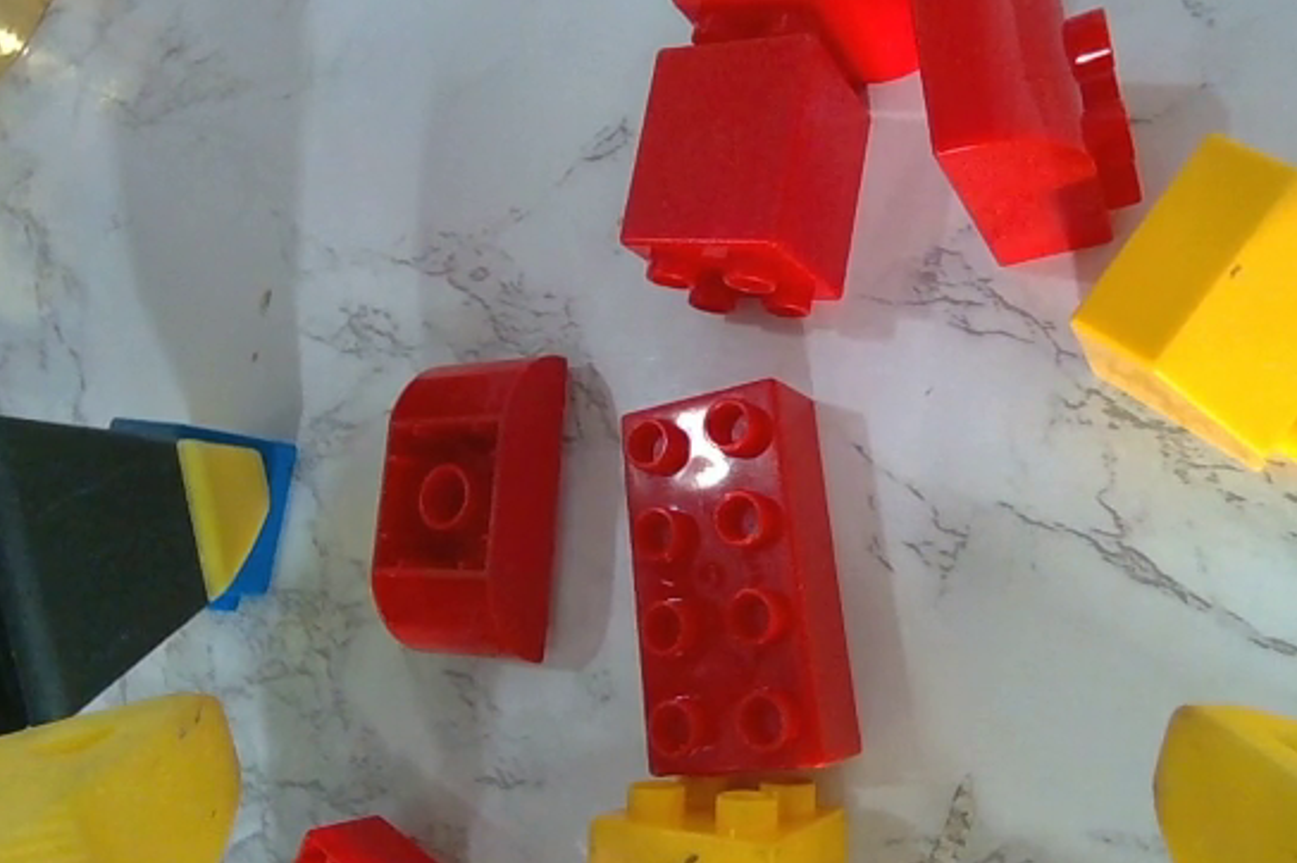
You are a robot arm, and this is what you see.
Query: In a mirrored copy of this image, which would be further left, the yellow lego seen at (1250, 284) or the red studded lego seen at (742, 621)?
Result: The yellow lego
Query: In the horizontal range covered by the yellow lego seen at (1250, 284) and the red studded lego seen at (742, 621), is the red studded lego seen at (742, 621) at the right or left end?
Result: Left
